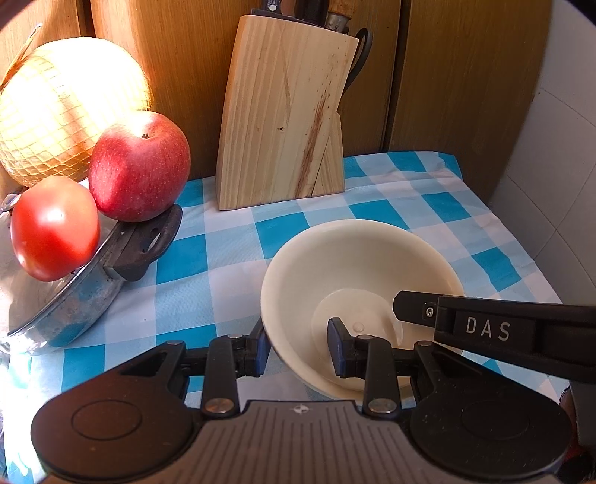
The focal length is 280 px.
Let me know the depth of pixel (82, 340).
about 7.8 inches

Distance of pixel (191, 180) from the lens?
about 14.1 inches

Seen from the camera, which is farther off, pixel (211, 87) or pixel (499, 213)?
pixel (499, 213)

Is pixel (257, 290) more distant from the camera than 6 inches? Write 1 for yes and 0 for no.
1

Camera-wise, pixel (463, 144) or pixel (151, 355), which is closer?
pixel (151, 355)

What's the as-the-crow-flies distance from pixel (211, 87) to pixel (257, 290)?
about 9.4 inches

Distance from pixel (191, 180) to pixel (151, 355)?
about 12.9 inches

